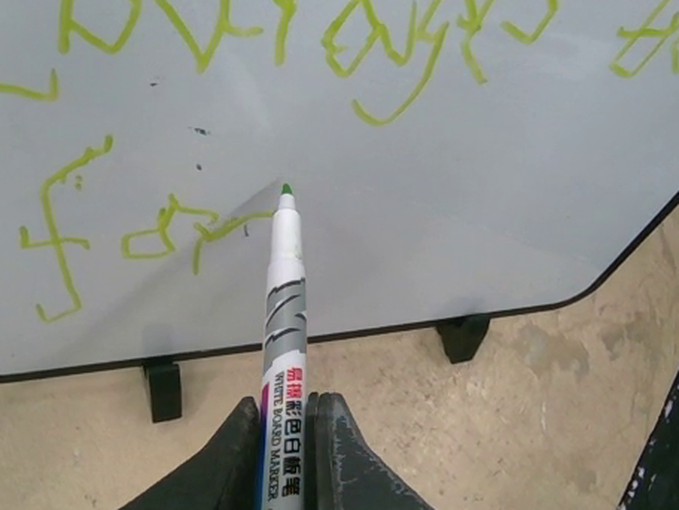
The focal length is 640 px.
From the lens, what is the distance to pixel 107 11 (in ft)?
0.461

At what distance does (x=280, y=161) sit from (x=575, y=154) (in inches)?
4.22

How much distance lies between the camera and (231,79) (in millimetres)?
164

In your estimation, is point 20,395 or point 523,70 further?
point 20,395

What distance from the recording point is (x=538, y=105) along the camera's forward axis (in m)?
0.202

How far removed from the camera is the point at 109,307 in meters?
0.228

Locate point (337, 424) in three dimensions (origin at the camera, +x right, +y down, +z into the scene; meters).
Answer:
(0.000, 0.031, 0.114)

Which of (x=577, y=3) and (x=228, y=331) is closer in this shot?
(x=577, y=3)

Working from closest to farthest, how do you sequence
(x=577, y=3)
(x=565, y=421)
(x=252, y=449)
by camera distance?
(x=252, y=449) → (x=577, y=3) → (x=565, y=421)

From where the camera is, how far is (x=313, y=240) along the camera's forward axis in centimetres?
22.8

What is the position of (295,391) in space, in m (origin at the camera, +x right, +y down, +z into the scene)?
(-0.009, 0.028, 0.132)

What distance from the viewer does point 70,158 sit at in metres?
0.170

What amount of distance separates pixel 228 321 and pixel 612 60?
16.5 cm

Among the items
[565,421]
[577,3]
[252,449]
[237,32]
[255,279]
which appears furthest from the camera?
[565,421]

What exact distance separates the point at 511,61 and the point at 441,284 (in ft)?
0.378

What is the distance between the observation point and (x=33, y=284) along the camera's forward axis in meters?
0.206

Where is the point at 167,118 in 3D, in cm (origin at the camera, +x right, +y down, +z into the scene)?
(-4.5, -3.5, 16.8)

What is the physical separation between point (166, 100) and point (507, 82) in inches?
3.83

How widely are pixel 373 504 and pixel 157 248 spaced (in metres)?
0.146

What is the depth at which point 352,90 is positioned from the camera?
17.7 centimetres

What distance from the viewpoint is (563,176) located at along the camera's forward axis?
0.777ft

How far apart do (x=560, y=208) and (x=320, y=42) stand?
0.440 ft

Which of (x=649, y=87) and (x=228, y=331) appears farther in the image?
(x=228, y=331)
